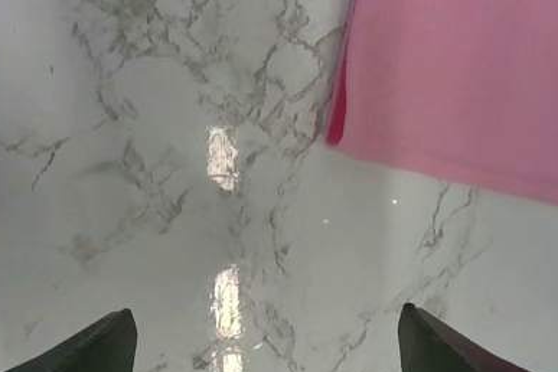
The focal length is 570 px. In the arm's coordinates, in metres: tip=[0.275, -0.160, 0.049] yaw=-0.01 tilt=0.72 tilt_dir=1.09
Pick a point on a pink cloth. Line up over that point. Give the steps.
Pink cloth: pixel (537, 46)
Where the gripper would land: (220, 283)
Gap right in the picture ≈ 0.120 m
Gap up in the picture ≈ 0.077 m
Picture right, in the arm's axes = (cos(yaw), sin(yaw)) = (cos(-0.01), sin(-0.01)) = (1.000, -0.010)
Picture up, in the arm's axes = (-sin(yaw), cos(yaw)) = (0.010, 1.000)
Move = gap right * picture right + gap up * picture up = 0.120 * (1.000, -0.010) + 0.077 * (0.010, 1.000) = (0.121, 0.076) m
New position = tip + move = (0.275, -0.160) + (0.121, 0.076) = (0.396, -0.084) m
Length of the move = sqrt(0.121^2 + 0.076^2) = 0.143 m
Lined up before the move (within 0.02 m)? 0.143 >= 0.02, so no
